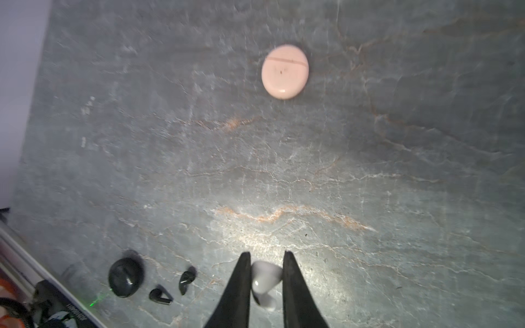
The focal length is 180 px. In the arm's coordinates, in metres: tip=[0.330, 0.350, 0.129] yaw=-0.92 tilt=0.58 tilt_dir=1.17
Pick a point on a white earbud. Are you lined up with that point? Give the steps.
White earbud: pixel (265, 276)
Where the gripper would land: (263, 262)
Offset right in the picture ≈ 0.005 m
Offset up in the picture ≈ 0.002 m
Picture right, in the arm's axes = (cos(yaw), sin(yaw)) = (cos(-0.92), sin(-0.92)) = (0.606, -0.796)
Picture up, in the arm's axes = (-sin(yaw), cos(yaw)) = (0.796, 0.606)
Move = offset right * picture right + offset up * picture up = 0.005 * (0.606, -0.796) + 0.002 * (0.796, 0.606) = (0.005, -0.003) m
New position = tip + move = (0.330, 0.350) + (0.005, -0.003) = (0.335, 0.347) m
Length of the move = sqrt(0.005^2 + (-0.003)^2) = 0.006 m
Lined up (within 0.02 m)? 0.006 < 0.02, so yes
